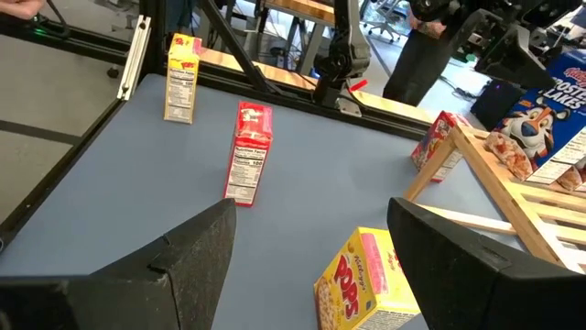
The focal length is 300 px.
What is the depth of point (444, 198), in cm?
57.0
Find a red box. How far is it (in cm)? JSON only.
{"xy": [253, 129], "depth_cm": 33.9}
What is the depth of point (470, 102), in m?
3.583
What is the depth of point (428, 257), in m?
0.082
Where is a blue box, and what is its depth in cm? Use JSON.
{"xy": [544, 122], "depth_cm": 30.7}
